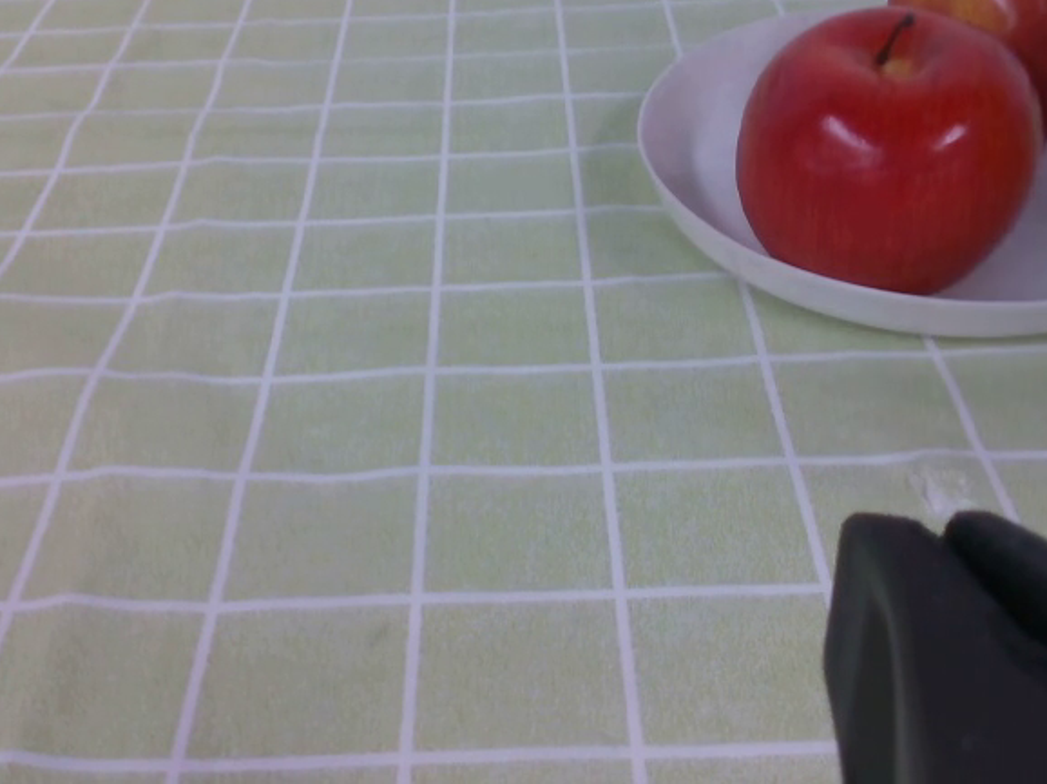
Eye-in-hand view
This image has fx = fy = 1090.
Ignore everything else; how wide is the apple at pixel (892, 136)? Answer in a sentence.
That'd be about 7.9 centimetres.
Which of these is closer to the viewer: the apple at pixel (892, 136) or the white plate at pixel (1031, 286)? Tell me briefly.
Looks like the apple.
